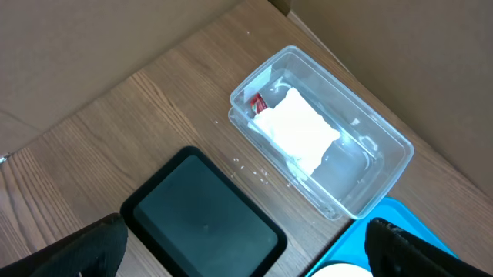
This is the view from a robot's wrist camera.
(1) The distance from the gripper fingertips to the black tray at [199, 224] is what? Reply in plain English.
Solution: From the end effector fingertips to the black tray at [199, 224] it is 41.9cm.
